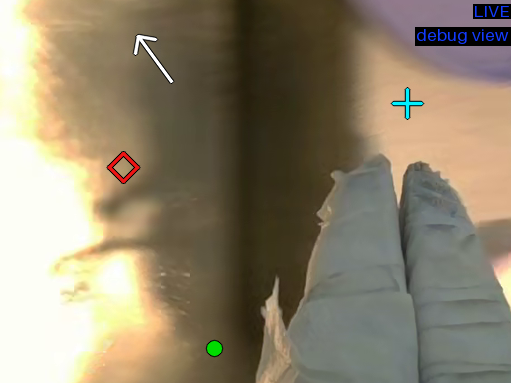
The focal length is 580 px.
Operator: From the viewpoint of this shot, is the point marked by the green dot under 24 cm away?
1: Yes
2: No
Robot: 2: No
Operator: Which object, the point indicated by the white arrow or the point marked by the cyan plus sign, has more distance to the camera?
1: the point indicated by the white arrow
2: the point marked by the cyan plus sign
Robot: 1: the point indicated by the white arrow
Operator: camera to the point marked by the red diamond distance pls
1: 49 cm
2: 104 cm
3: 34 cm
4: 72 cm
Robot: 1: 49 cm
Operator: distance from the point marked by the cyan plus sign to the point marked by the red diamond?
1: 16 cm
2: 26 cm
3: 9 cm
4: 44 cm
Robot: 2: 26 cm
